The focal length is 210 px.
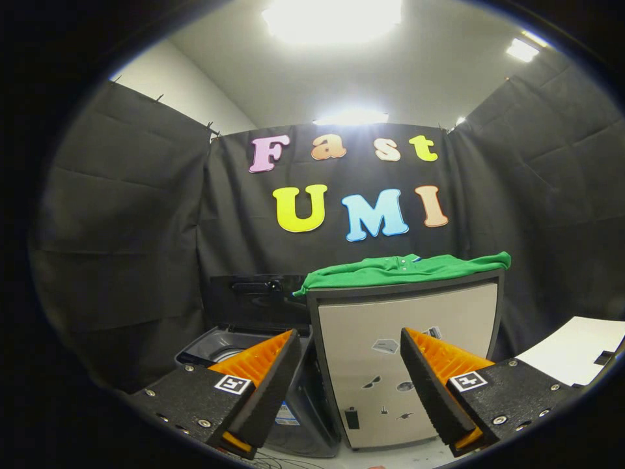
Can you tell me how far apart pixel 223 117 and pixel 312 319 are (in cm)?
245.9

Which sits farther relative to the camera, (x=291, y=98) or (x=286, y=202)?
(x=291, y=98)

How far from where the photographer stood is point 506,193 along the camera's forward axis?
0.69 metres

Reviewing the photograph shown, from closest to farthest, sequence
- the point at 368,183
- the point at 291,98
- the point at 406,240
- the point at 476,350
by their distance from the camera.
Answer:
1. the point at 476,350
2. the point at 406,240
3. the point at 368,183
4. the point at 291,98

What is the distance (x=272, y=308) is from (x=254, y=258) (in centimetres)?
54.3

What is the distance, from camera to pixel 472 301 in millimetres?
278

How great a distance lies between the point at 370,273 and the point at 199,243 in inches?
39.77

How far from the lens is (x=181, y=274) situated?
3.030ft

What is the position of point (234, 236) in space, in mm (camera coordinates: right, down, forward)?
(-436, 7, 1135)

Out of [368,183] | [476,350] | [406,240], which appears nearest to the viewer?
[476,350]

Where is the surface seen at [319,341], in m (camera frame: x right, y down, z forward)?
(0.005, 0.218, 0.339)

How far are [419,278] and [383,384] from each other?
0.914ft

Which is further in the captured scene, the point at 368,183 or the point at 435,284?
the point at 368,183

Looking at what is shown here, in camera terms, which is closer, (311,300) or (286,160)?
(311,300)

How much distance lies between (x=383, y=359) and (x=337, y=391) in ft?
0.48

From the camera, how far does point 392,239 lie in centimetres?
108.5

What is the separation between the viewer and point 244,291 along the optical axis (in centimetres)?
65.4

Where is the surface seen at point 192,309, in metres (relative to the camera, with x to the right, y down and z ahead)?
(-0.635, 0.416, 0.899)

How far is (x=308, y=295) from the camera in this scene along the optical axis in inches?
13.32

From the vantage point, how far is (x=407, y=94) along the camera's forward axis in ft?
6.56

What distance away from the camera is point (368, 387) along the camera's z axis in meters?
0.32

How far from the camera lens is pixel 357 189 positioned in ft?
3.92

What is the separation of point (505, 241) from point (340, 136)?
4.097 ft
